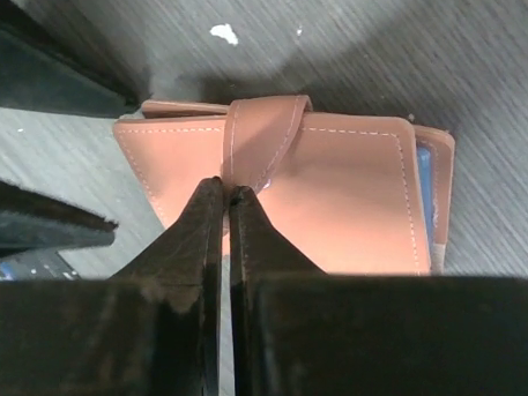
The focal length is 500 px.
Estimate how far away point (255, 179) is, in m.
0.144
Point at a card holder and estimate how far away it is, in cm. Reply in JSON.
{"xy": [327, 165], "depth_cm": 14.8}
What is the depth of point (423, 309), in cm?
3.3
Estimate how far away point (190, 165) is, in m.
0.173
